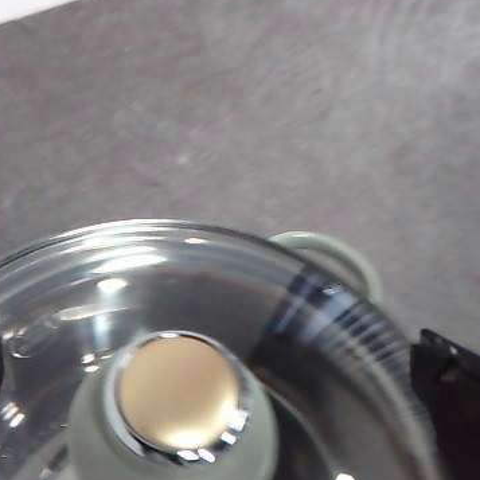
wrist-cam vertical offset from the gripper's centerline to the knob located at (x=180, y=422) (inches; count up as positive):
-2.0
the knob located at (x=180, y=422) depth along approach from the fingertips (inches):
1.6
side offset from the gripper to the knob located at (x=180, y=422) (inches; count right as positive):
-0.4
